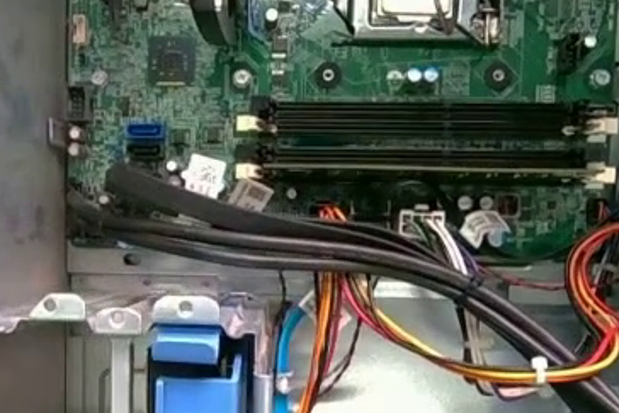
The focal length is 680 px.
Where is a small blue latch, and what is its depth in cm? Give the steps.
Position in the image: (196, 407)
Endpoints: (153, 402), (244, 402)
Span in pixels = 244 - 153 = 91 px
True span ~ 2.3 cm
Depth = focal length * true span / span in pixels = 680 * 2.3 / 91 = 17.2 cm
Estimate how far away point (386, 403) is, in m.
0.327
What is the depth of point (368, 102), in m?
0.296
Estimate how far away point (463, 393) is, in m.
0.324
